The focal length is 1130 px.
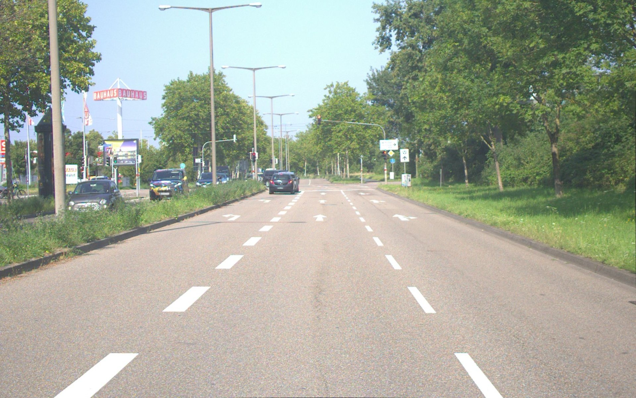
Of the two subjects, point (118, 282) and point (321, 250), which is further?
point (321, 250)

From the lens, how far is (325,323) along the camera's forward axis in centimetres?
1222

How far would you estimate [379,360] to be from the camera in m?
9.82

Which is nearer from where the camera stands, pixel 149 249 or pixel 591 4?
pixel 149 249

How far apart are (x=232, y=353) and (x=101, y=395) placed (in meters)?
2.22

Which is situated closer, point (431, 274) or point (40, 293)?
point (40, 293)

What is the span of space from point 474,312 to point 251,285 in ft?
14.0

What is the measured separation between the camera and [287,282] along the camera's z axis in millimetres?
16785

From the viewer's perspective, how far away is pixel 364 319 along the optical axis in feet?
41.1

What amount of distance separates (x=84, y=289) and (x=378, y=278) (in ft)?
15.5

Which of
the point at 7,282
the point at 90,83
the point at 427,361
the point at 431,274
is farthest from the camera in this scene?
the point at 90,83

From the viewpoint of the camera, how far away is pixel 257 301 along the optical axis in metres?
14.3

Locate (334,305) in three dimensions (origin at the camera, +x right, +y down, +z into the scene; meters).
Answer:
(0.23, 1.34, 13.84)

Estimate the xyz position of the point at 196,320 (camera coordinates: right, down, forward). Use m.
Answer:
(-1.29, 1.35, 12.27)

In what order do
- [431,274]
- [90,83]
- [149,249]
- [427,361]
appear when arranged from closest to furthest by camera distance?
1. [427,361]
2. [431,274]
3. [149,249]
4. [90,83]

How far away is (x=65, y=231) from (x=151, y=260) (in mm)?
1826

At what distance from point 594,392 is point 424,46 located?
69306 millimetres

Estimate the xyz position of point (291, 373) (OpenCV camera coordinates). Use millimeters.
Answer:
(-192, 1421, 9111)

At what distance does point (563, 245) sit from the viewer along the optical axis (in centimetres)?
2214

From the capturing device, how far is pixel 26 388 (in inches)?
328

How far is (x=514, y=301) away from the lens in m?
14.3

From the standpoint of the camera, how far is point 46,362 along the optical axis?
9486mm

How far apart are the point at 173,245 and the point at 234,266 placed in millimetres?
5487
